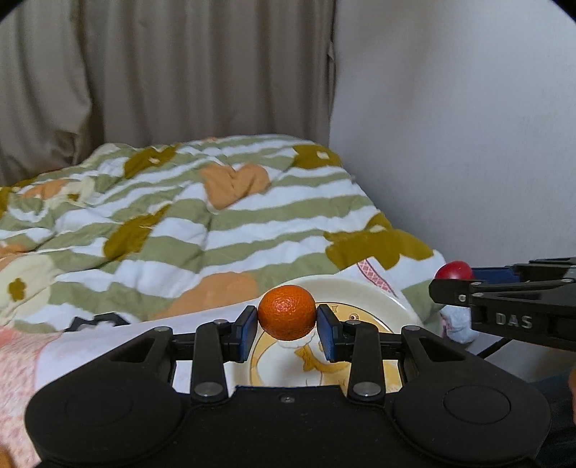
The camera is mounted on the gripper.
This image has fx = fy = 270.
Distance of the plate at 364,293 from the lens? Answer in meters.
0.291 meters

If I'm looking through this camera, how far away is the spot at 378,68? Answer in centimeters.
76.5 centimeters

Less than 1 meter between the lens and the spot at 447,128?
yes

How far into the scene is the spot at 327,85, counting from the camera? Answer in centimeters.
105.8 centimeters

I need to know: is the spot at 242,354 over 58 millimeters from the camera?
yes

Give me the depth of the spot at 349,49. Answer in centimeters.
86.2 centimeters

